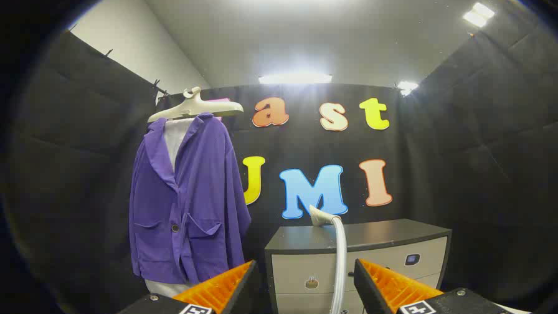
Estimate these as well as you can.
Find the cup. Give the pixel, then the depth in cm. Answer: This photo doesn't show any cup.
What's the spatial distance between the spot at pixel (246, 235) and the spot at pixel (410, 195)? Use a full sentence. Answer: The segment joining the spot at pixel (246, 235) and the spot at pixel (410, 195) has a length of 93.2 cm.
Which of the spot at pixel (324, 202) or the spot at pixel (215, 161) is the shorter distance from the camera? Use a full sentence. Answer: Comparing how far the spot at pixel (324, 202) and the spot at pixel (215, 161) are from the camera, the nearer is the spot at pixel (215, 161).
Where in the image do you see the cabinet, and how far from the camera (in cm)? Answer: (358, 237), 49.2 cm
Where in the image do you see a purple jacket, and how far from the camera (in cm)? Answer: (187, 199), 49.1 cm
